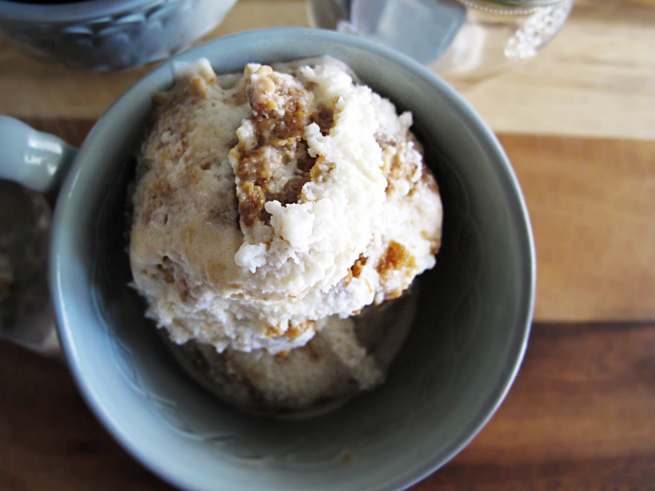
Input: What's the depth to the white ceramic handle?
A) 29.9 cm B) 17.6 cm
Output: B
Input: Distance, the scoop of ice cream at (277, 205) to the white ceramic handle at (1, 146)?
A) 5.6 cm B) 11.5 cm C) 8.0 cm
Output: A
Input: Hey, which is nearer the camera, the scoop of ice cream at (277, 205) or the point at (116, 218)?
A) the scoop of ice cream at (277, 205) B) the point at (116, 218)
Output: A
Input: Can you tell if the point at (301, 277) is closer to the camera than the point at (20, 400)?
A) Yes B) No
Output: A
Input: Tell me the distance from the viewpoint to the point at (358, 357).
A) 4.8 cm B) 22.5 cm C) 10.3 cm
Output: B
Input: what's the real distance the point at (116, 218) to the point at (20, 400)
A) 7.0 cm B) 10.4 cm
Output: A
